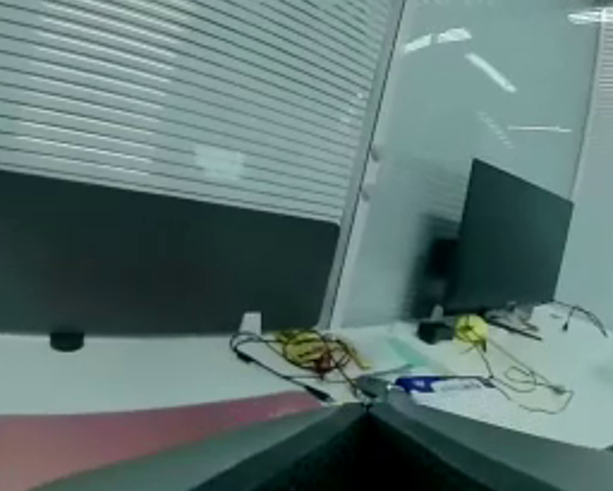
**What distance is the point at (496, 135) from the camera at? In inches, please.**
38.9

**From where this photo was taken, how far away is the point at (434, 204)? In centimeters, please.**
91.3

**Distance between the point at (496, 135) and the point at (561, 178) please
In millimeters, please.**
602

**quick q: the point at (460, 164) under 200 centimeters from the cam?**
Yes.

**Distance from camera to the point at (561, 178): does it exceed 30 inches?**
Yes.

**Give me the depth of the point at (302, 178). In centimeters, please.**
70.1

